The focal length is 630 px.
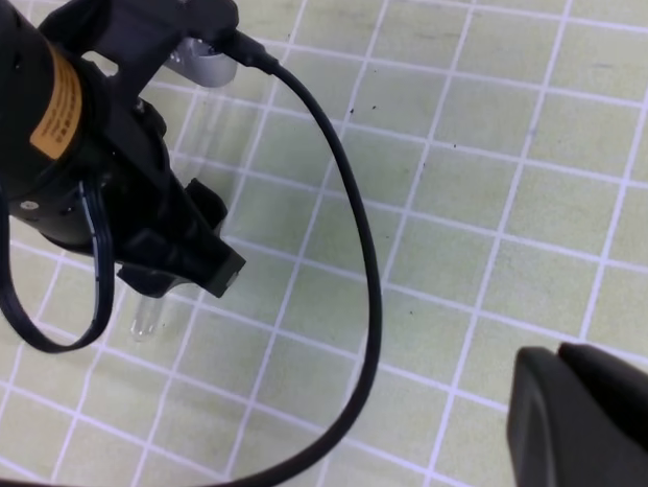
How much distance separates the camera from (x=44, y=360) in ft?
1.18

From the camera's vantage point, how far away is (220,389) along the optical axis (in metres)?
0.33

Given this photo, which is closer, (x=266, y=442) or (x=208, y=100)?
(x=266, y=442)

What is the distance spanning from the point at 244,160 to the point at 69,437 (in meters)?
0.18

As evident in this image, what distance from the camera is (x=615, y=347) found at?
0.29 m

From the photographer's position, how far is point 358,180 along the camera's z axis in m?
0.34

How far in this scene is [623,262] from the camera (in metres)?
0.29

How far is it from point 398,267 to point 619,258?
10.1 centimetres

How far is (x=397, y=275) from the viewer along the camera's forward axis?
1.048 feet

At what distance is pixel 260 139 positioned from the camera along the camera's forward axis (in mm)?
357

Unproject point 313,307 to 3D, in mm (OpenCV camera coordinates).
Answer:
(-5, 33, 327)

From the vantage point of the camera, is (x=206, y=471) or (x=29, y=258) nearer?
(x=206, y=471)

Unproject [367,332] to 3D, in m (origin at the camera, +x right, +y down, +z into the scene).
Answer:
(0.022, 0.045, 0.317)

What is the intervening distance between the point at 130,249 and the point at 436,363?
0.499 ft

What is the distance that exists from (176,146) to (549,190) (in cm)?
20.5

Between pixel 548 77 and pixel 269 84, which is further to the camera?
pixel 269 84

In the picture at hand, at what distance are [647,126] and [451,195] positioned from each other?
0.310 ft

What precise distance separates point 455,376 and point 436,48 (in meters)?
0.17

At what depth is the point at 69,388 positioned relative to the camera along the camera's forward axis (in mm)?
351

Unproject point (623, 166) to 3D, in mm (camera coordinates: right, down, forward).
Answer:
(140, -36, 304)

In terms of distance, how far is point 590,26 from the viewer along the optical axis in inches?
12.75
